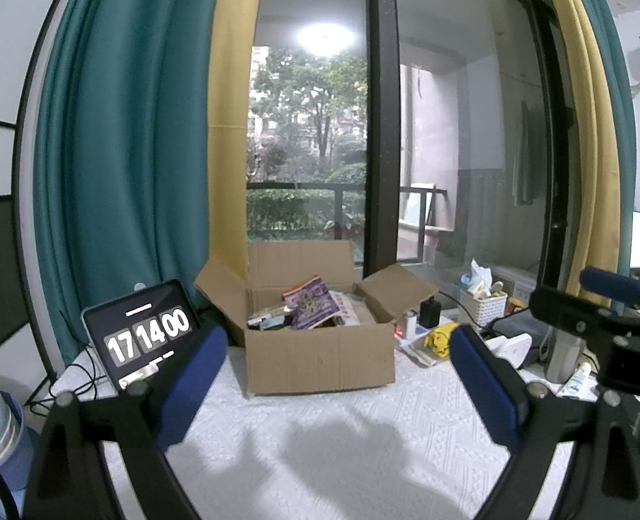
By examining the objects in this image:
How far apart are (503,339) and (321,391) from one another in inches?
15.55

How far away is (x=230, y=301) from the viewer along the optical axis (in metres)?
0.525

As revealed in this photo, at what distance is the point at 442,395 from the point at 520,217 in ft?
2.934

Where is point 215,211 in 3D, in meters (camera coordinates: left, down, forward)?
(0.222, -0.101, 0.592)

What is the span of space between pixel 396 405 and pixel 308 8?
1027 mm

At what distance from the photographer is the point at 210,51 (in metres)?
0.475

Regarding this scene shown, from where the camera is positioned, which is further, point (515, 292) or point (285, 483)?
point (515, 292)

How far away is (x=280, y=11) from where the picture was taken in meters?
0.620

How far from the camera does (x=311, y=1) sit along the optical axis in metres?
0.630

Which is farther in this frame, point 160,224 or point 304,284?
point 304,284

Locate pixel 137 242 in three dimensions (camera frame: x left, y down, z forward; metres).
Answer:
(0.371, -0.033, 0.514)

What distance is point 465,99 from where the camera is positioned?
80.8 centimetres

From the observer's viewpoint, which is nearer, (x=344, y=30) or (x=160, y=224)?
(x=160, y=224)

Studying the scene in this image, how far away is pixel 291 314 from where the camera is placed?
0.579 meters

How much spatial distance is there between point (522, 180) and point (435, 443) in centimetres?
106.7

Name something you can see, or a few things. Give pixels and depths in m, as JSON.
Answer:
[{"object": "tablet clock", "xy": [145, 333], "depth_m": 0.491}, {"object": "white table", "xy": [337, 456], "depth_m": 0.358}, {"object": "open cardboard box", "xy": [320, 360], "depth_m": 0.476}]

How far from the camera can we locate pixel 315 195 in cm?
78.1

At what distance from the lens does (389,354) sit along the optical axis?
503 millimetres
